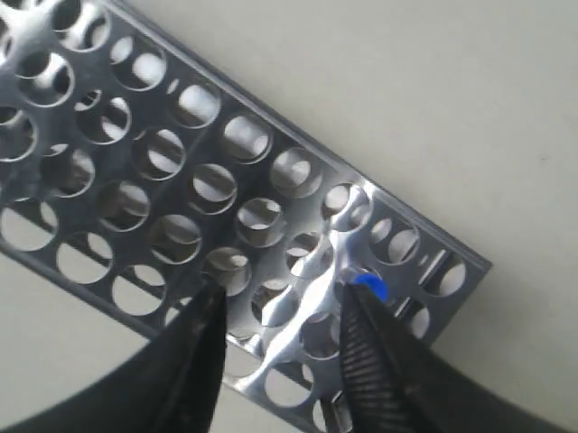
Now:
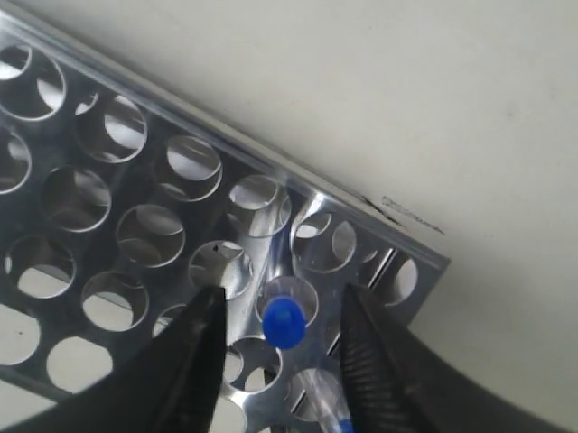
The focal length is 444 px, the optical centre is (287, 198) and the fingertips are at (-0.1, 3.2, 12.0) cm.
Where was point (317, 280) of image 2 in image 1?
[382, 270]
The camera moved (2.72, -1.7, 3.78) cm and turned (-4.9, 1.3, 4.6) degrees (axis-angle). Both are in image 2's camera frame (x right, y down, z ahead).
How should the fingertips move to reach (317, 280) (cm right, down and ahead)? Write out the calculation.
Match in image 1: (382, 270)
Lens distortion: small
Corrected for the turn = (382, 270) rotated by (4.9, -1.3, -4.6) degrees = (375, 224)
Shift in x = 375 - 317 = 58 px
Pixels from centre = 375 - 287 = 88 px
Depth = (focal length · move right - pixels from centre · move ahead) / shift = (444 · 2.72 - 88 · 3.78) / 58 = (1207.68 - 332.64) / 58 = 875.04 / 58 = 15.1 cm
Right of the camera = (x - centre x) · depth / focal length = (317 - 287) · 15.1 / 444 = 1.0 cm
Down from the camera = (y - centre y) · depth / focal length = (280 - 198) · 15.1 / 444 = 2.8 cm
From the fingertips = (right, down, depth) - fingertips = (1.0, 2.8, 15.1) - (-0.1, 3.2, 12.0) = (1.1, -0.4, 3.1) cm
Would closing now pinch that exact spot? no
